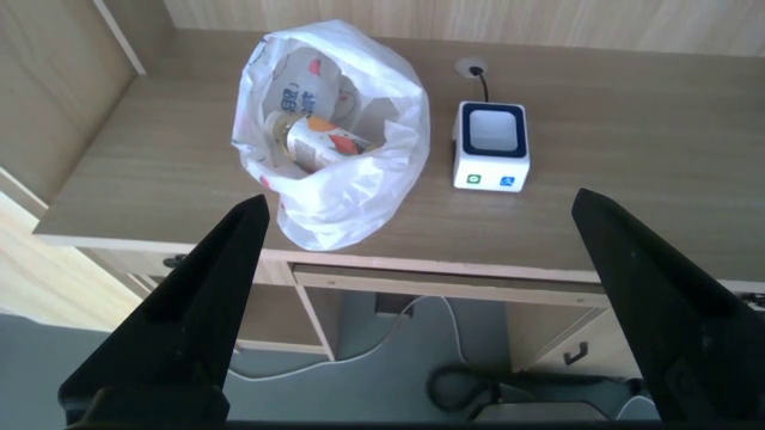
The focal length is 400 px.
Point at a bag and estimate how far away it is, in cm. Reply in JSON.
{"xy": [323, 72], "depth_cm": 60.8}
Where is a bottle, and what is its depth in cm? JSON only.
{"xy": [317, 143], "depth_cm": 52.2}
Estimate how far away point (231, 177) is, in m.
0.57
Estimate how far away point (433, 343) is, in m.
1.14
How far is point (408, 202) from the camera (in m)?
0.55
